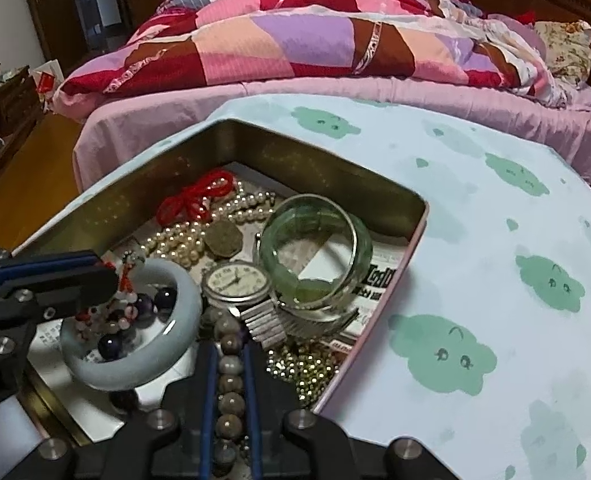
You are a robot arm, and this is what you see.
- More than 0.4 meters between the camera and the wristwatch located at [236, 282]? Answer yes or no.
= No.
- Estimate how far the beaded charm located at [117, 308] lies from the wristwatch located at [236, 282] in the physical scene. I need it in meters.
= 0.06
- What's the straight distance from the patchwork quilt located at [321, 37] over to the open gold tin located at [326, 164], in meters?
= 0.73
